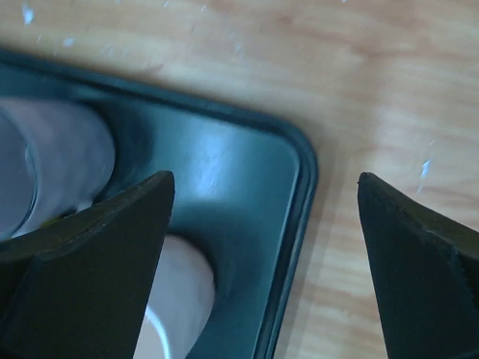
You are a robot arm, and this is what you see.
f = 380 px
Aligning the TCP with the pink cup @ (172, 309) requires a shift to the left.
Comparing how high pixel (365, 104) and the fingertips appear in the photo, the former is higher.
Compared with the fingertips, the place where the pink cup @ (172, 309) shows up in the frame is lower.
